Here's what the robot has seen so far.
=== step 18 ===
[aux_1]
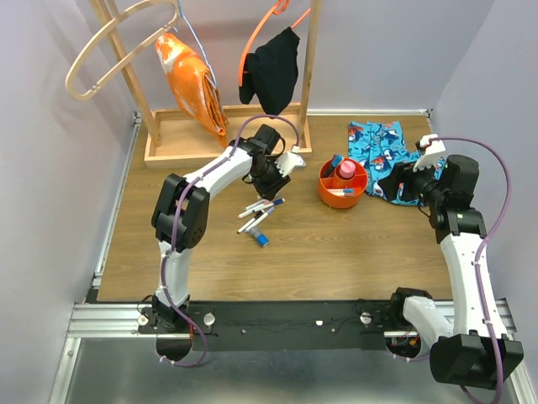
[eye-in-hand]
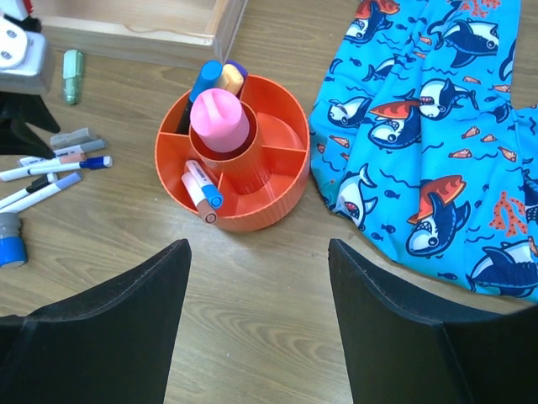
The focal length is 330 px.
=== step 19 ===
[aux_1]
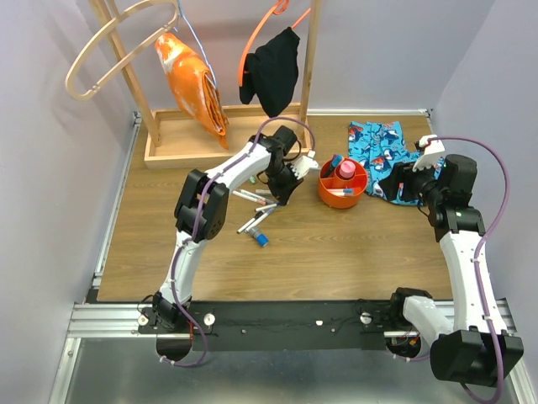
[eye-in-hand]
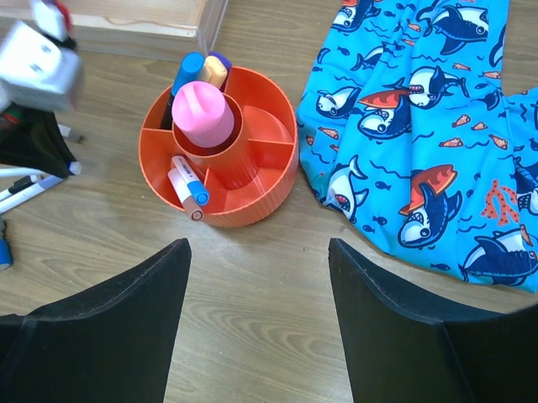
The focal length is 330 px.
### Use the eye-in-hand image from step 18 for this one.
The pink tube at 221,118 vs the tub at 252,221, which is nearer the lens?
The pink tube, I think.

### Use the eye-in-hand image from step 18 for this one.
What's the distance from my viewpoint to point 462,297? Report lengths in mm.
About 336mm from the camera.

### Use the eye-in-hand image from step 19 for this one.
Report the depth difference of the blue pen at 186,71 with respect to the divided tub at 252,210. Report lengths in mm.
-42mm, approximately.

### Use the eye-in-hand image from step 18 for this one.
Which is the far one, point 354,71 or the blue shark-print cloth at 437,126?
Point 354,71, by depth.

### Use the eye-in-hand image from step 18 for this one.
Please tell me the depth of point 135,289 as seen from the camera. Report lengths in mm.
I'd estimate 90mm.

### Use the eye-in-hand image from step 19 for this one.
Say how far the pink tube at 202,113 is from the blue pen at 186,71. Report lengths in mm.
46mm

